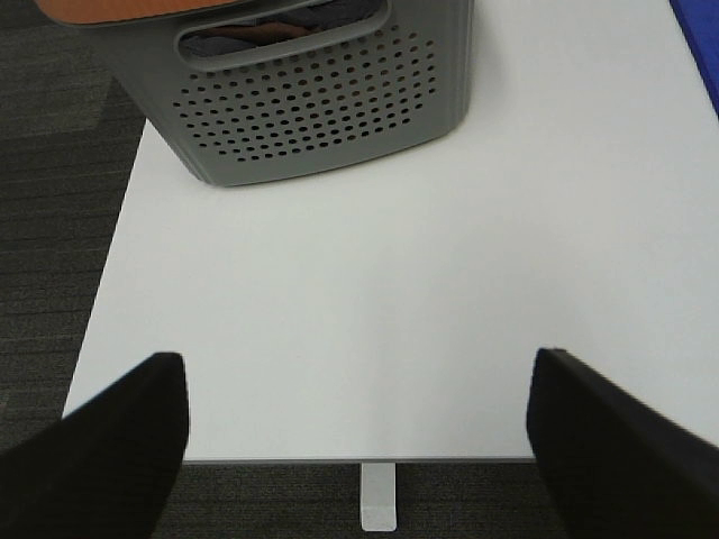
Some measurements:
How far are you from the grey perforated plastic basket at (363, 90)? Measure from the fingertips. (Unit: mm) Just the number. 274
